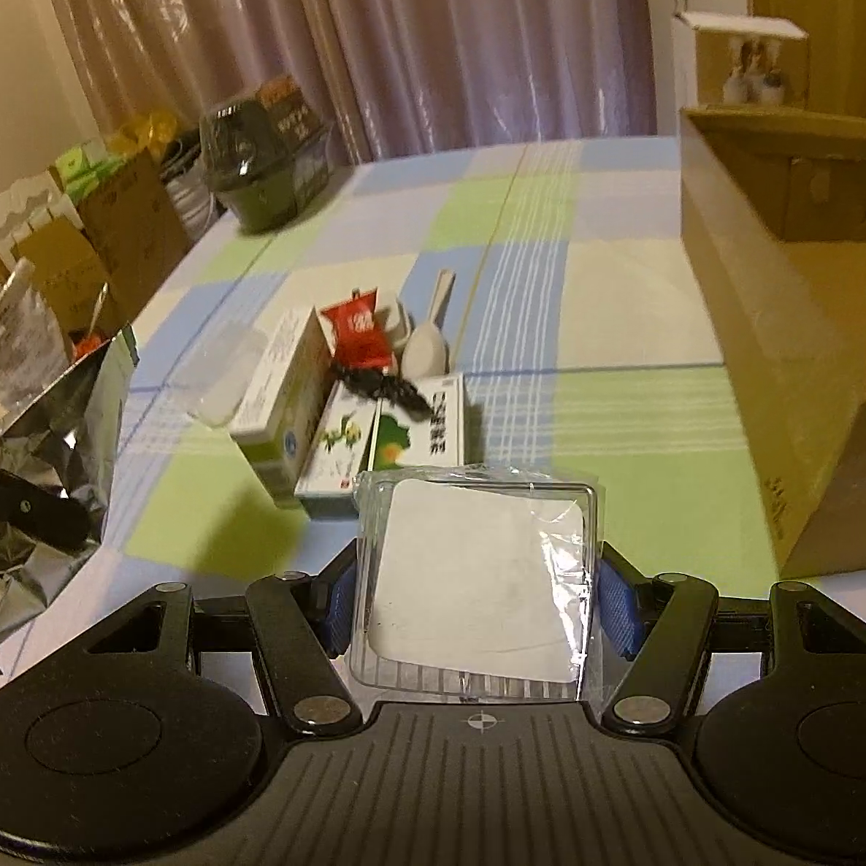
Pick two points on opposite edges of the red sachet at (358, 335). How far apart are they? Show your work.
Real size ≈ 3.3 cm
Edge pixels: (335, 342), (380, 329)
Size in pixels = √((380 − 335)² + (342 − 329)²) = 47 px
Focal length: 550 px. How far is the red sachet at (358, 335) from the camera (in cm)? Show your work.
Depth = focal length × real size ÷ size in pixels = 550 × 3.3 ÷ 47 = 38.6 cm
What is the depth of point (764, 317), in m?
0.244
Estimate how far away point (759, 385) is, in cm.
26.7
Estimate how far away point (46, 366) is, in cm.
93.6
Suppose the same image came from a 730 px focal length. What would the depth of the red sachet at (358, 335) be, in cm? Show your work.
Depth = focal length × real size ÷ size in pixels = 730 × 3.3 ÷ 47 = 51.3 cm
